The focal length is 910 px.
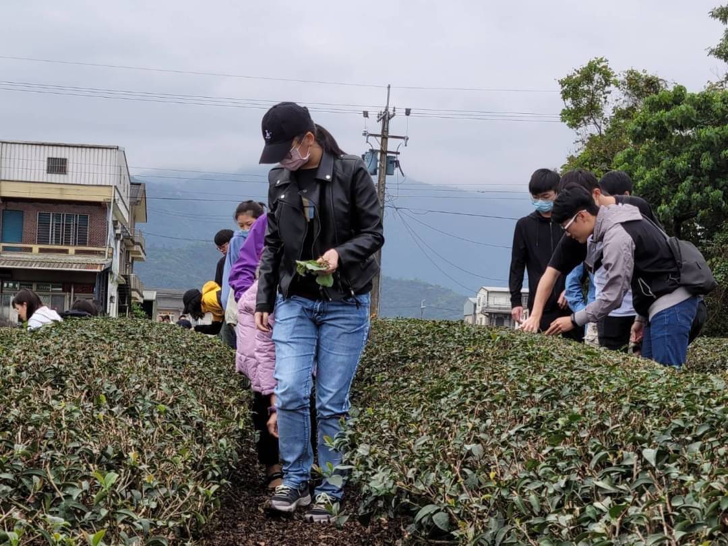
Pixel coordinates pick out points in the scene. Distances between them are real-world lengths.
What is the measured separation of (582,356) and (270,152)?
232 cm

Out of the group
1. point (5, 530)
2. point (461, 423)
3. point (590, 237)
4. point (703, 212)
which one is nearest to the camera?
point (5, 530)

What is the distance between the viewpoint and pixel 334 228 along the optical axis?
485cm

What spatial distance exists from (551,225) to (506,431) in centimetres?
447

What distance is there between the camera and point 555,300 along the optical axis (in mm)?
8039

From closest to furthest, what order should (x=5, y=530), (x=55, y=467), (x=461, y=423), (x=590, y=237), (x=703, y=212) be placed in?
(x=5, y=530) < (x=55, y=467) < (x=461, y=423) < (x=590, y=237) < (x=703, y=212)

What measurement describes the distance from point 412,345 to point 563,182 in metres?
2.37

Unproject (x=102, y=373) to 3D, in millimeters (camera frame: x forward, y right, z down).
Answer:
(5410, -1555, 594)

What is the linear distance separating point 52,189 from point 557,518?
49.2 meters

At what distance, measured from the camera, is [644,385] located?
13.7ft

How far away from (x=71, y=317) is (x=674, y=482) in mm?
9264

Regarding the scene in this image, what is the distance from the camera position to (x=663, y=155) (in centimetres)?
2567

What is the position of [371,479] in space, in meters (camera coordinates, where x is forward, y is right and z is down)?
(3.89, 0.03, 0.88)

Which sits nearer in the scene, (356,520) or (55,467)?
(55,467)

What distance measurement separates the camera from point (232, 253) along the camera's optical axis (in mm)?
6961

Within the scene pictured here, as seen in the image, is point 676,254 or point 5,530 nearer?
point 5,530

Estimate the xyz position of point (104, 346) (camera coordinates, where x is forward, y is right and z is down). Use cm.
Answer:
(682, -194, 55)

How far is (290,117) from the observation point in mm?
4625

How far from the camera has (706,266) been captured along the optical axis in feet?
19.8

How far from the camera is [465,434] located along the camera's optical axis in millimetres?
4012

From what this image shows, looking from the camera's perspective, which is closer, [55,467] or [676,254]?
[55,467]

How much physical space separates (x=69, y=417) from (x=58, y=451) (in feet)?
1.79

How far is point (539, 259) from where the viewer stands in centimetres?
814
